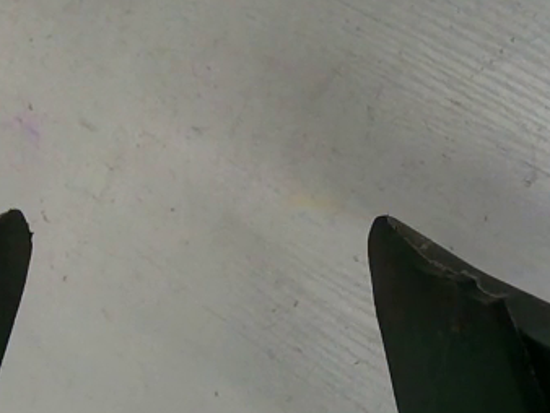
Which of the point at (56,243) or the point at (438,217) is the shorter distance from the camera?
Answer: point at (438,217)
Measure how far the point at (340,384) and the point at (220,293) are from each other. I need it in inches.
Answer: 2.6
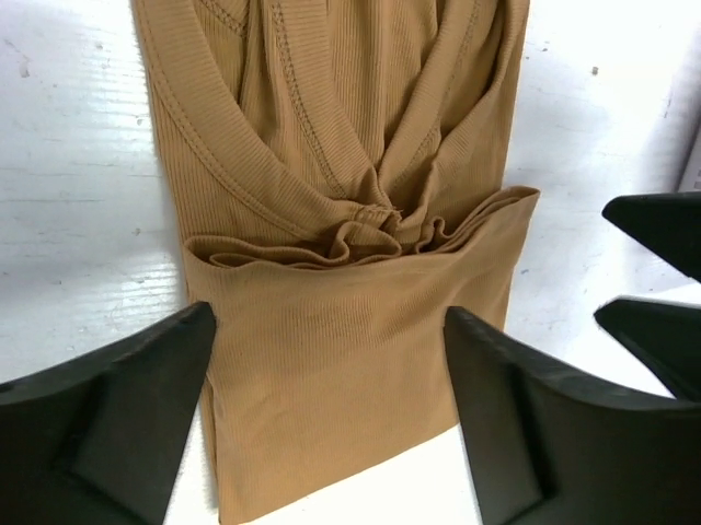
Which of the point at (572,73) or the point at (526,353) is the shorter distance from the camera?
Answer: point at (526,353)
Measure how far the point at (87,32) and the point at (284,267) are from each other. I need it in inches.
Answer: 4.2
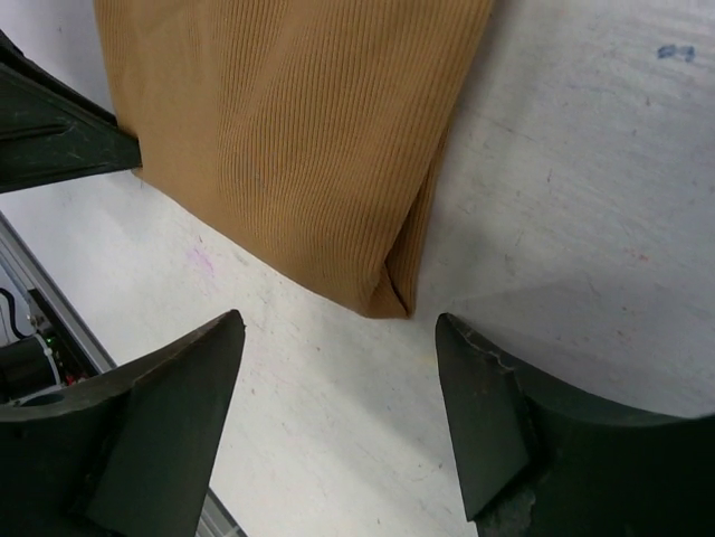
Which of the point at (238,274) or the point at (200,338) is the shorter distance from the camera?
Answer: point at (200,338)
Measure how far the point at (249,491) and the point at (569,416) are from each other. I need it in inches.
Answer: 10.9
